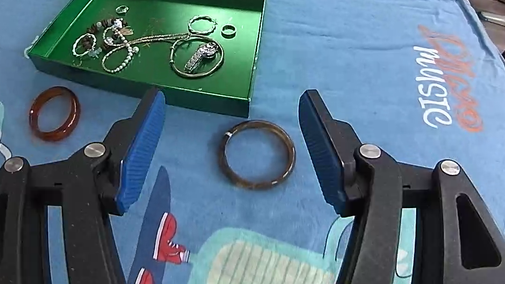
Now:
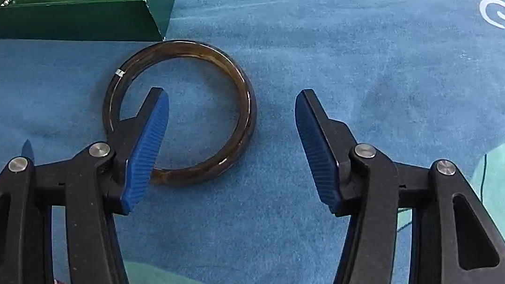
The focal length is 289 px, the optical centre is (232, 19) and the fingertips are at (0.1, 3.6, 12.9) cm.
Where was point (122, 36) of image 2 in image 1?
[221, 112]
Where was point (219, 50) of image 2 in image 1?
[281, 128]
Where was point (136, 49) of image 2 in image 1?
[234, 122]
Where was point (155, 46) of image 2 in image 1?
[247, 122]
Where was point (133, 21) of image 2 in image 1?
[236, 108]
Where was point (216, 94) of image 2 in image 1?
[276, 149]
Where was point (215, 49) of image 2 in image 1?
[279, 127]
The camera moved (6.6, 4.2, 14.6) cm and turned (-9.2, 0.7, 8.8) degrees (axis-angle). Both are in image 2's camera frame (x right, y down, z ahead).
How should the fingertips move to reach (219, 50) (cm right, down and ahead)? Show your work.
In image 1: (281, 128)
Lens distortion: too large to triangulate
Estimated depth ≈ 14.7 cm
Right of the camera = (x - centre x) · depth / focal length = (219 - 232) · 14.7 / 289 = -0.7 cm
Down from the camera = (y - centre y) · depth / focal length = (50 - 19) · 14.7 / 289 = 1.6 cm
From the fingertips = (right, down, depth) - fingertips = (-0.7, 1.6, 14.7) - (0.1, 3.6, 12.9) = (-0.8, -2.0, 1.8) cm
Would closing now pinch that exact spot? no
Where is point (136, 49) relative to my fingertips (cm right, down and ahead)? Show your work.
In image 1: (234, 122)
Lens distortion: small
Without the rotation = (234, 122) rotated by (9.2, -0.7, -8.8) degrees = (242, 71)
Disparity in x = 242 - 136 = 106 px
Pixels from centre = 242 - 232 = 10 px
Depth = (focal length · move right - pixels from centre · move ahead) / disparity = (289 · 6.6 - 10 · 14.6) / 106 = (1907.4 - 146) / 106 = 1761.4 / 106 = 16.6 cm
Right of the camera ≈ -5.7 cm
Down from the camera ≈ 1.8 cm
From the fingertips = (right, down, depth) - fingertips = (-5.7, 1.8, 16.6) - (0.1, 3.6, 12.9) = (-5.8, -1.8, 3.7) cm
Would closing now pinch that exact spot? no
